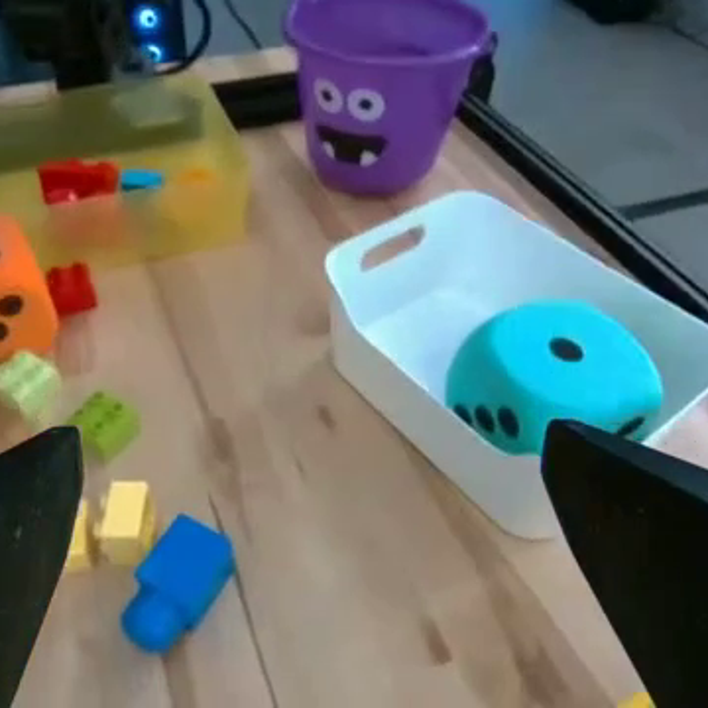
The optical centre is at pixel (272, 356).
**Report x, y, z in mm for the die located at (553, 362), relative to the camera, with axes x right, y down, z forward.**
(141, 7, 316)

